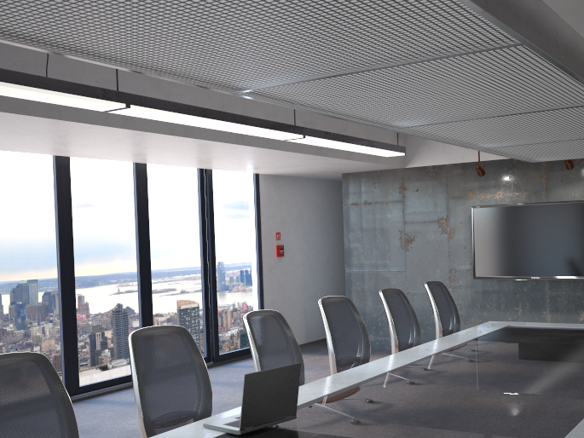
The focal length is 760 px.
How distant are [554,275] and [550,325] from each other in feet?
8.47

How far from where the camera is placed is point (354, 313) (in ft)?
19.2

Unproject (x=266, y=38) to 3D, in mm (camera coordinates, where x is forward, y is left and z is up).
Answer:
(2636, 88, 620)

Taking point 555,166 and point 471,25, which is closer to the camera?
point 471,25

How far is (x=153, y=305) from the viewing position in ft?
29.5

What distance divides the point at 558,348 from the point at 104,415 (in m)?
4.20

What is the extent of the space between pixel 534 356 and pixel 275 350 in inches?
72.0

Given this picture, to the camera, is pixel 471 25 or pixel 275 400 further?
pixel 275 400

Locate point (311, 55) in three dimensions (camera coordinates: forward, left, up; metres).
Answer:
(2.90, -0.07, 0.62)

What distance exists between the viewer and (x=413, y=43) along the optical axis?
276 cm

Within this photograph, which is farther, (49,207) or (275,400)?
(49,207)

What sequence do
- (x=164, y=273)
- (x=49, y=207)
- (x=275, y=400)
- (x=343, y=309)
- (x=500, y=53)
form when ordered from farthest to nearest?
(x=164, y=273) → (x=49, y=207) → (x=343, y=309) → (x=275, y=400) → (x=500, y=53)

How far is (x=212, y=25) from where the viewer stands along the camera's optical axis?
2.46 m

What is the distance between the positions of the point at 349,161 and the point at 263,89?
5.83m

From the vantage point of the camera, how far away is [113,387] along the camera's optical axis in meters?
8.32

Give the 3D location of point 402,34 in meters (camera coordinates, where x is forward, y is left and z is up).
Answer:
(2.64, -0.38, 0.64)

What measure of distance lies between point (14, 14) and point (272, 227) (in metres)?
8.76

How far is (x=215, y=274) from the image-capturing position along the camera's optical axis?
9.87m

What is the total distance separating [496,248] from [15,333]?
5828 mm

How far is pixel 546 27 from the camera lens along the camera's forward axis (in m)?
2.92

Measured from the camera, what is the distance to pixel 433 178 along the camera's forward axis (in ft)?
33.6

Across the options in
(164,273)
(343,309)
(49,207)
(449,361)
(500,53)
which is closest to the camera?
(500,53)

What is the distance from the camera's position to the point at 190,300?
9.55 meters
